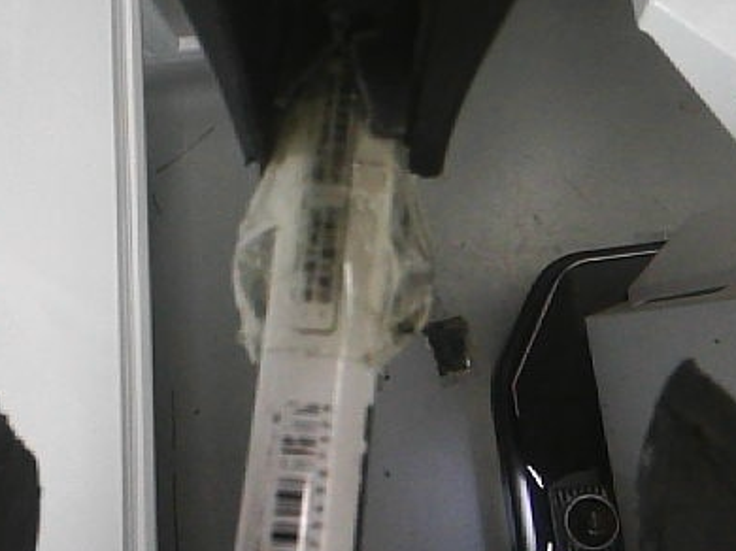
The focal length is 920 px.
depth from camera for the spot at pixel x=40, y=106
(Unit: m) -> 0.413 m
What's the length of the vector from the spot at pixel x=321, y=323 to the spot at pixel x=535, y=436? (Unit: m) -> 0.898 m
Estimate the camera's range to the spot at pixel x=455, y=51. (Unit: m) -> 0.119 m
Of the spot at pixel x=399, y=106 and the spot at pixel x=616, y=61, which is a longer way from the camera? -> The spot at pixel x=616, y=61
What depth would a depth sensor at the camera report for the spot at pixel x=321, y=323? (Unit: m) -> 0.117 m
